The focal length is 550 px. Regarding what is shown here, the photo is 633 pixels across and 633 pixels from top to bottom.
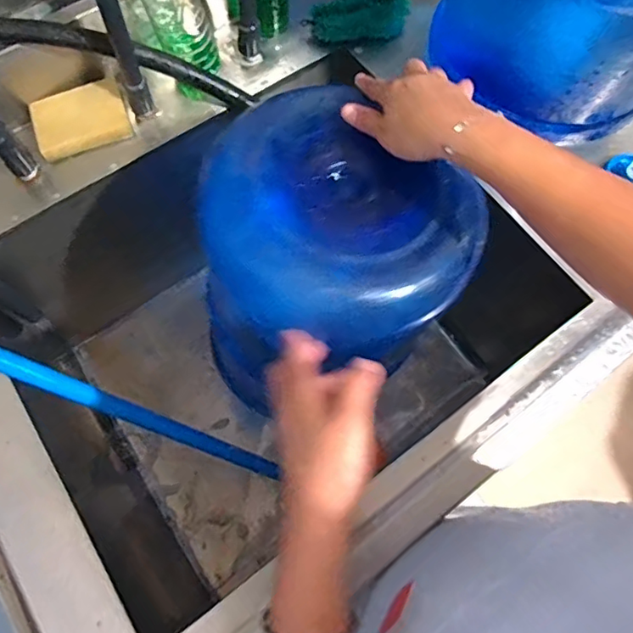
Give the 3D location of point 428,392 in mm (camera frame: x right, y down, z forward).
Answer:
(173, 115, 885)

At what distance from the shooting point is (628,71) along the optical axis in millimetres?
501

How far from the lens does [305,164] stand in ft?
1.513

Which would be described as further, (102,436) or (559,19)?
(102,436)

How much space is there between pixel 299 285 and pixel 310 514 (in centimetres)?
16.8

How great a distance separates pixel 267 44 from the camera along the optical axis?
0.664m

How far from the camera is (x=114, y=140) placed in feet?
1.999

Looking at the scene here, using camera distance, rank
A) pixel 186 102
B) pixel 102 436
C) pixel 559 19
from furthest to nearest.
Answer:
pixel 102 436, pixel 186 102, pixel 559 19

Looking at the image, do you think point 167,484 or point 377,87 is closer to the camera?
point 377,87

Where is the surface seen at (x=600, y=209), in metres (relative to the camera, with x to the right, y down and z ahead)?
(0.187, -0.072, 0.366)

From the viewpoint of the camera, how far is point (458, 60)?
23.54 inches

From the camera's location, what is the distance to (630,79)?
0.514 metres

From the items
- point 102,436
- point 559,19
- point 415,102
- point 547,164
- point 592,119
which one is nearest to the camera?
point 547,164

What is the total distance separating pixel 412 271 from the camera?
44.1 cm

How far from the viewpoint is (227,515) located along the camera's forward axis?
838 mm

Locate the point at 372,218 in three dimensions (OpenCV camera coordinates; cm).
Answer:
(4.6, -8.2, 45.3)

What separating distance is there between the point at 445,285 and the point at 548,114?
259 mm

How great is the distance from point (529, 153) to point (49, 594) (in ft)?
1.662

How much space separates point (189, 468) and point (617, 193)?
685mm

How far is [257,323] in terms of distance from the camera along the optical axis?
19.72 inches

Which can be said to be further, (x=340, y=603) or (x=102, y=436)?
(x=102, y=436)

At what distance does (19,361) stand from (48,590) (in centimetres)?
20.1

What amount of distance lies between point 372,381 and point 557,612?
5.97 inches
